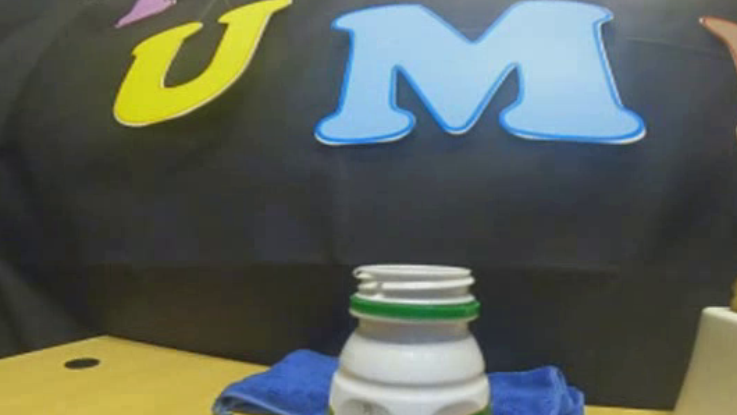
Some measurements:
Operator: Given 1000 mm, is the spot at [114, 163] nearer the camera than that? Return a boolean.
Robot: true
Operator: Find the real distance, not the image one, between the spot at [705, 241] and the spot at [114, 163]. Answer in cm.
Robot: 85.0
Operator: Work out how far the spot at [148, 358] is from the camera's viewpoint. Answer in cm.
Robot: 59.7
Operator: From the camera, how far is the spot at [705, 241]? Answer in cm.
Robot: 38.3
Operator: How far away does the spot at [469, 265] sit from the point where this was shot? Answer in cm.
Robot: 47.6
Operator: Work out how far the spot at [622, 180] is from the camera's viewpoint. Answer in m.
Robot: 0.422
